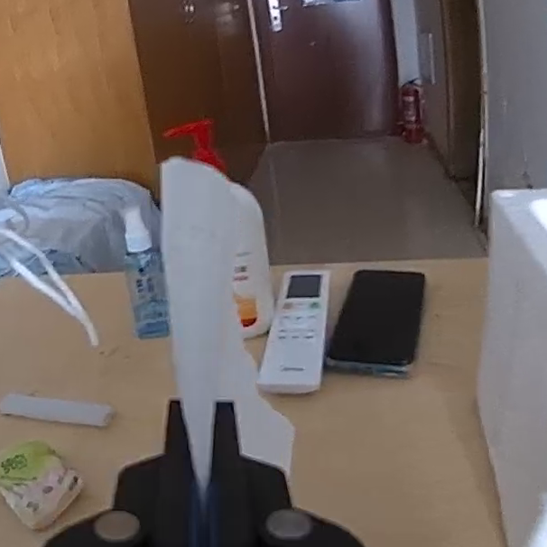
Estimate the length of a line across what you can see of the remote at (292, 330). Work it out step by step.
Physical size ≈ 4.9 cm
Edges: (269, 328), (326, 335)
Apparent size = √((326 - 269)² + (335 - 328)²) = 57 px
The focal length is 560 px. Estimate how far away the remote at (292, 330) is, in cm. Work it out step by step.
Distance from the camera = focal length · physical size / apparent size = 560 · 4.9 / 57 = 48.1 cm
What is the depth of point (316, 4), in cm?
362.9
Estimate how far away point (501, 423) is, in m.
0.296
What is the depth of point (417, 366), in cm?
42.9
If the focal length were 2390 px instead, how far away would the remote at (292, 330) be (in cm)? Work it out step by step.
Distance from the camera = focal length · physical size / apparent size = 2390 · 4.9 / 57 = 205.5 cm
